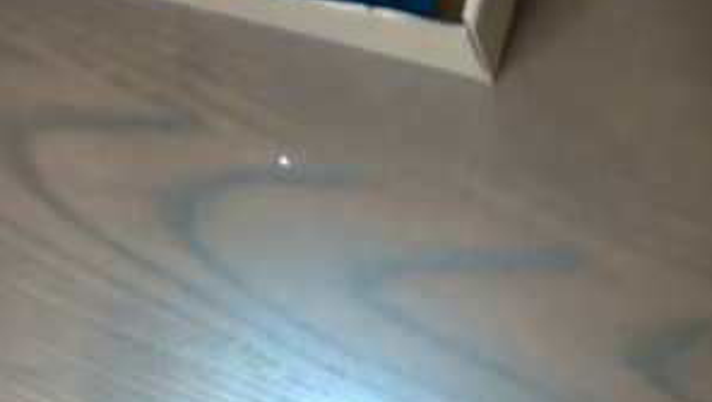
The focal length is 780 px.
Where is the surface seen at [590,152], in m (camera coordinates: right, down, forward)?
(0.108, -0.022, 0.351)

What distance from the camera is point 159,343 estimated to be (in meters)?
0.397

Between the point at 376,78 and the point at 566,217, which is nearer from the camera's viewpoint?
the point at 566,217

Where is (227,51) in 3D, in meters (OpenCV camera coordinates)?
(-0.060, -0.070, 0.394)

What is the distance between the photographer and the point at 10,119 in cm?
42.0

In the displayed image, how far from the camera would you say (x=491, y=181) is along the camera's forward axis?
361mm

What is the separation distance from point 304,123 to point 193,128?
5.5 centimetres

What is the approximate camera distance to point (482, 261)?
1.183 ft

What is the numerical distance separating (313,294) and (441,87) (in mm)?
115

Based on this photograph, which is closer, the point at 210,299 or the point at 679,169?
the point at 679,169

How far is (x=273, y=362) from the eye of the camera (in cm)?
38.3

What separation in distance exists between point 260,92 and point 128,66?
6.9 centimetres

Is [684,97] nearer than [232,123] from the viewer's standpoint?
Yes

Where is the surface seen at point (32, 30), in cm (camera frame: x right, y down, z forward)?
(-15.8, -8.3, 41.9)

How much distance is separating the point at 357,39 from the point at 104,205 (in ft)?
0.510

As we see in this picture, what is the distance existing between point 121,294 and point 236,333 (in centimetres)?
6.3

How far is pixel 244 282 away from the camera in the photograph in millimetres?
388

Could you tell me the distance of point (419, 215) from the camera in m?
0.368

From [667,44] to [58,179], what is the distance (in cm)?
30.1

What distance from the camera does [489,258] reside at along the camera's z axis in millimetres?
360

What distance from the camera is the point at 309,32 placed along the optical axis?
1.231 feet
